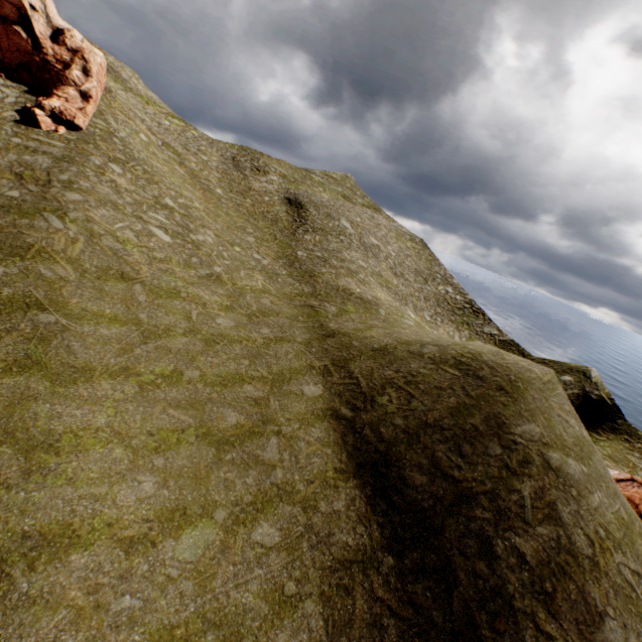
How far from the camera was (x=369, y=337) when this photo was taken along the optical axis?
70.4 feet

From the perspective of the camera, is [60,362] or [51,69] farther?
[51,69]

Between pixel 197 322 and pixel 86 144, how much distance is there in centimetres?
1649

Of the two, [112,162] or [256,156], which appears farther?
[256,156]

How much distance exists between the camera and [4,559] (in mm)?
8723

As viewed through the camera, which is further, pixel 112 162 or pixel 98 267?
pixel 112 162

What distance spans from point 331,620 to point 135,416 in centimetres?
1013

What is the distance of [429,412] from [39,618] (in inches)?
583

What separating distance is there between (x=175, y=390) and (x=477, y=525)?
536 inches

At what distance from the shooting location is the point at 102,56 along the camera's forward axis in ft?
90.9

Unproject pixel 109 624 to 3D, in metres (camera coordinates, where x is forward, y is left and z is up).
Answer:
(8.89, 5.81, -8.32)

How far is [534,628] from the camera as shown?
35.3 ft

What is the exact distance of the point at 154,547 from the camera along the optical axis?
410 inches

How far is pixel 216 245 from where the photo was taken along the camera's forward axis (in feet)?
85.2

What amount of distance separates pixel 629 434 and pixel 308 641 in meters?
34.1

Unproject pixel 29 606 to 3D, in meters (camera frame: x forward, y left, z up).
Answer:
(8.43, 7.58, -7.42)

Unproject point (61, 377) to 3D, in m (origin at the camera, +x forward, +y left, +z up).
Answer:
(12.76, 10.22, -2.21)

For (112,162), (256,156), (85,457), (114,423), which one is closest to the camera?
(85,457)

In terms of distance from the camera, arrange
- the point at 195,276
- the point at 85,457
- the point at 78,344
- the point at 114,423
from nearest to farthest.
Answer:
the point at 85,457 < the point at 114,423 < the point at 78,344 < the point at 195,276

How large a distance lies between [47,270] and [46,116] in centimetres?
1493

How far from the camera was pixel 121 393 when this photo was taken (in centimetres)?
1342

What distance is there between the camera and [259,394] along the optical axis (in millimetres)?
16439

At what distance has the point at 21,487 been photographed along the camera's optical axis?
982 cm
